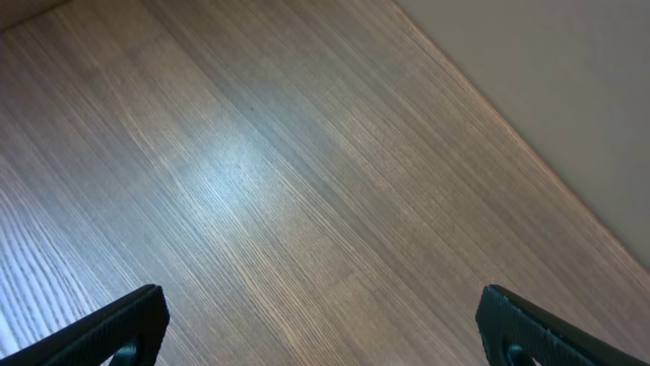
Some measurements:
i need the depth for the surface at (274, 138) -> 39.3 cm
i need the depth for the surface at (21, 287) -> 32.2 cm
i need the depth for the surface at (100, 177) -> 35.8 cm
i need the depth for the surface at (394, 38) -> 45.2 cm
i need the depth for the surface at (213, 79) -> 40.5 cm
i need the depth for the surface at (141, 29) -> 41.3 cm
